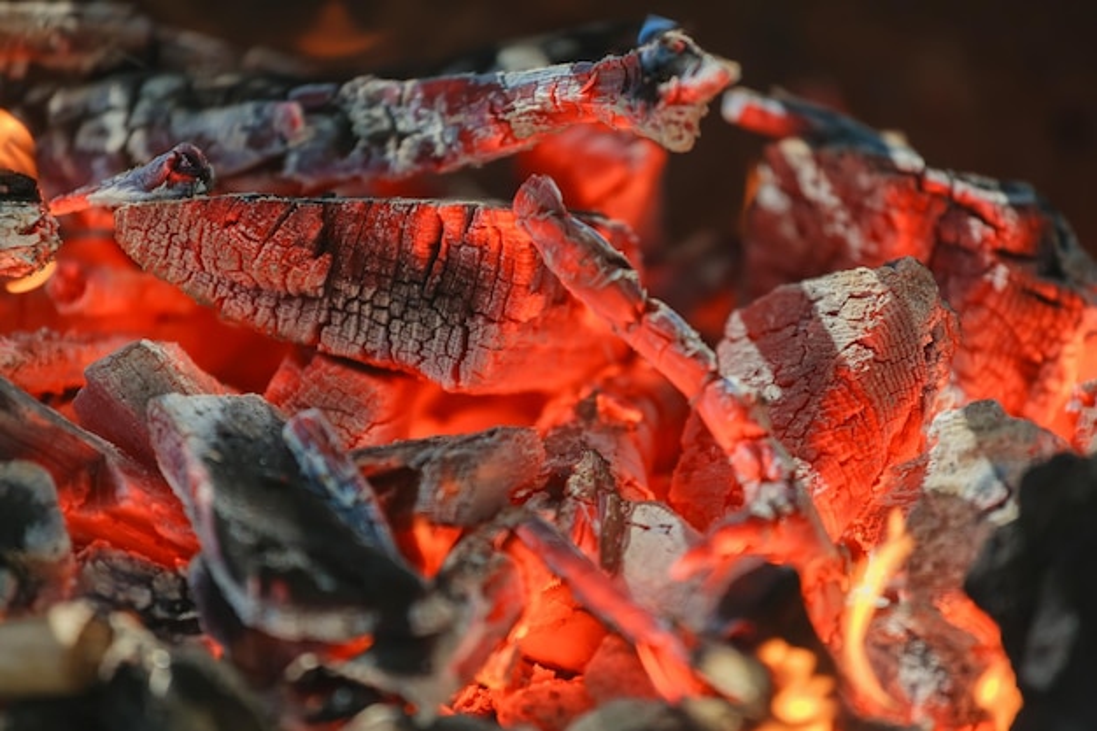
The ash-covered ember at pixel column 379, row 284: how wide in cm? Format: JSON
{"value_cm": 4.3}
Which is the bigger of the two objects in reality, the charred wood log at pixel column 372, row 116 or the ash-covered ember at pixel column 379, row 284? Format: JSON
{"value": "charred wood log"}
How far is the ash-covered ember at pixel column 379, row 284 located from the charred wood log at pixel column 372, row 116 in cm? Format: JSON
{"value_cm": 6.2}
